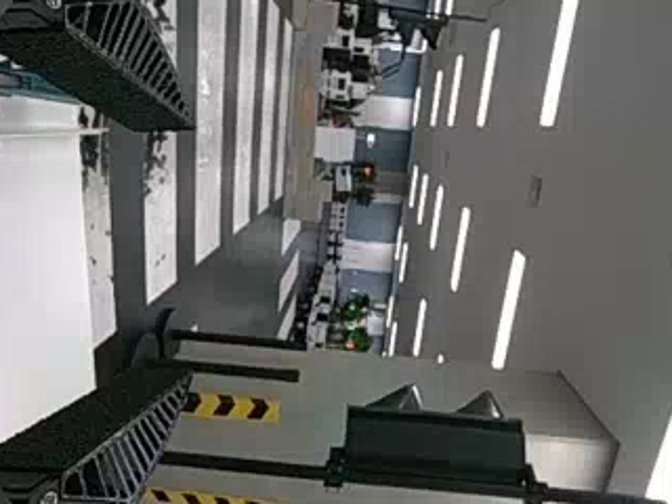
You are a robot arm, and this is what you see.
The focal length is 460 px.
From the lens, pixel (481, 137) is about 6.03 meters away.
In this image, the depth of pixel (450, 158) is roughly 8.07 meters.
The camera is separated from pixel (257, 278) by 5.49 meters.
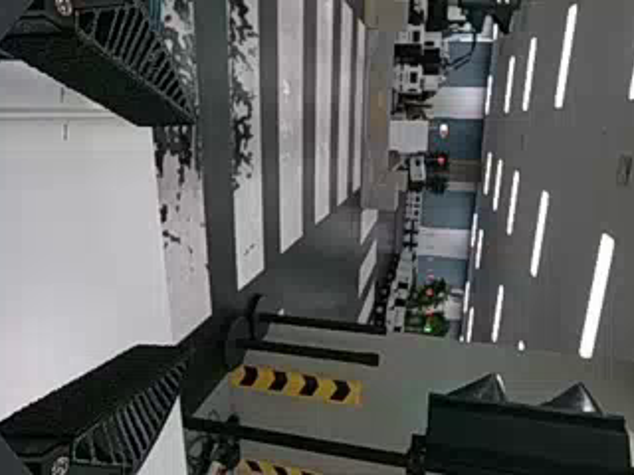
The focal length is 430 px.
From the lens, pixel (526, 222) is about 6.97 meters away.
In this image, the depth of pixel (331, 198) is roughly 4.84 meters.
The camera is separated from pixel (456, 90) by 12.39 meters.
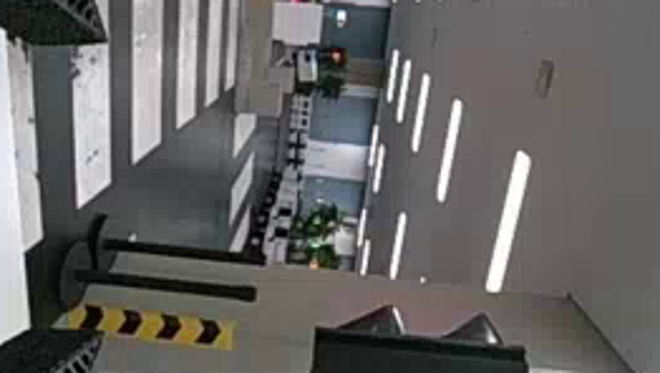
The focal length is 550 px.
From the lens, pixel (144, 336) is about 2.52 meters away.
In this image, the depth of pixel (250, 154) is roughly 8.71 meters.
The camera is separated from pixel (268, 18) by 7.39 meters.
